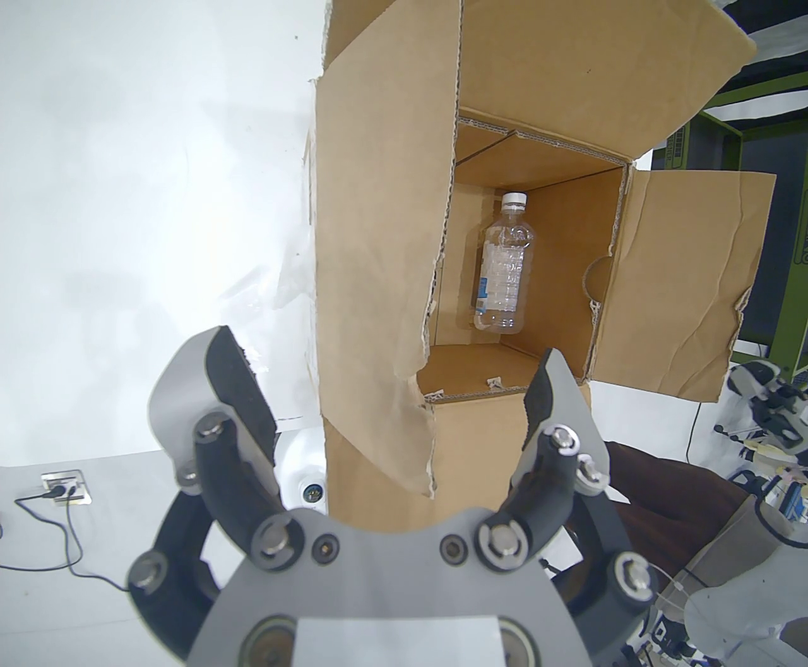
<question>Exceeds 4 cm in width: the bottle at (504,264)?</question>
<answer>yes</answer>
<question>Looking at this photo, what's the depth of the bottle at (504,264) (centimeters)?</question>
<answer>approximately 39.1 cm</answer>
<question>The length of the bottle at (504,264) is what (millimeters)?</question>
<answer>approximately 188 mm</answer>
